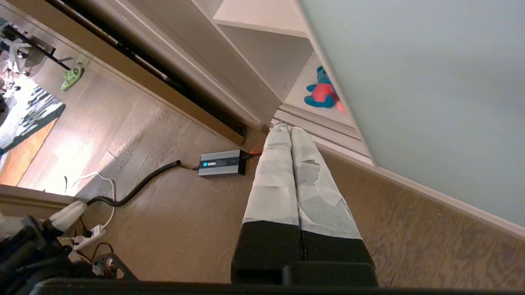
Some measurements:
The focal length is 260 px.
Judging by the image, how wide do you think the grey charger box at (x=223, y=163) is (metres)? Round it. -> About 0.11 m, judging by the image.
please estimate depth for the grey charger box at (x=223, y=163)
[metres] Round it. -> Close to 1.16 m.
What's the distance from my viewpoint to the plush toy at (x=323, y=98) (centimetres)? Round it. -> Approximately 92 cm.
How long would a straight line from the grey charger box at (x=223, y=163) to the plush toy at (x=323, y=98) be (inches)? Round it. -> It's about 20 in.
